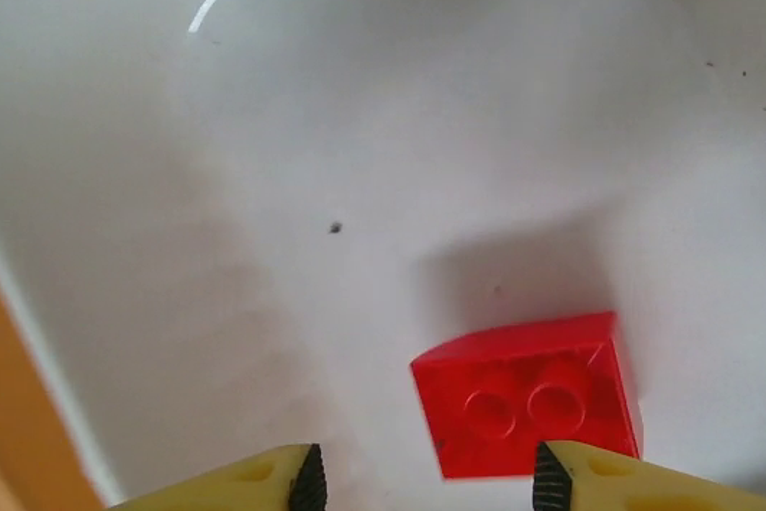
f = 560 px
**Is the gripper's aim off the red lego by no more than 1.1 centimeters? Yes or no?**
No.

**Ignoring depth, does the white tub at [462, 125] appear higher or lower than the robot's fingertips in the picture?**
Higher.

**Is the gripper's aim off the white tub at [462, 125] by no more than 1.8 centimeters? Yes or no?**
No.

